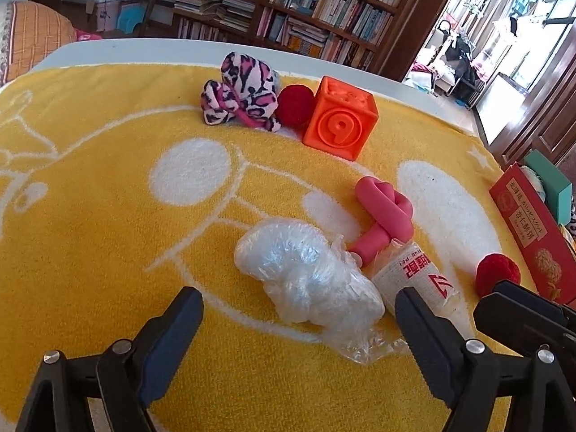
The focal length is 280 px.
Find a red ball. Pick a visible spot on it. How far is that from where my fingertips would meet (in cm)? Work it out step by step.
Where the fingertips would meet: pixel (298, 286), depth ≈ 13.1 cm
Red ball: pixel (294, 105), depth ≈ 22.6 cm
Ahead = object depth - fingertip depth = 22.6 - 13.1 = 9.5 cm
Right of the fingertips ≈ -0.3 cm
Down from the fingertips ≈ -12.9 cm
Straight-line distance = sqrt(ahead^2 + right^2 + down^2) = sqrt(9.5^2 + (-0.3)^2 + (-12.9)^2) = 16.0 cm
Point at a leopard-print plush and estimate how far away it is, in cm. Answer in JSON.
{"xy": [241, 96], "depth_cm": 20.5}
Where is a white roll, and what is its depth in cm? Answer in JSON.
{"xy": [415, 275], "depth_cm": 13.3}
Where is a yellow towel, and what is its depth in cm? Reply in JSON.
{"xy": [70, 213], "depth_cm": 12.5}
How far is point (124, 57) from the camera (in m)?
0.282
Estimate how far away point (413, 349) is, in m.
0.092
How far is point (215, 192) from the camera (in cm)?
17.3
